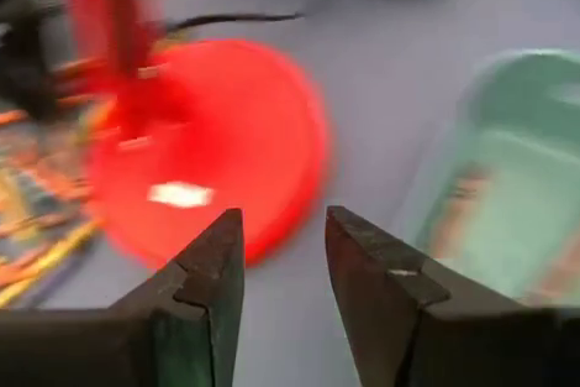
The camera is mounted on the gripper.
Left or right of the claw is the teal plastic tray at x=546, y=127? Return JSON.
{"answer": "right"}
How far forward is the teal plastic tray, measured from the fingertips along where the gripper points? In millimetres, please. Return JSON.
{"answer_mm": 102}
